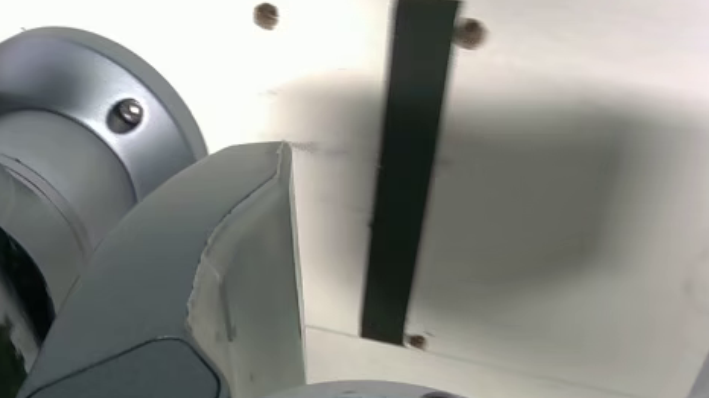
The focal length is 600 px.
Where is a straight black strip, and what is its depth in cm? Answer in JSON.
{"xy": [422, 28], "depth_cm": 18.2}
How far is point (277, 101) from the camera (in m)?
0.21
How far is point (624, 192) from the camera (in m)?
0.19
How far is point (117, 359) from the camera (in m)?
0.07
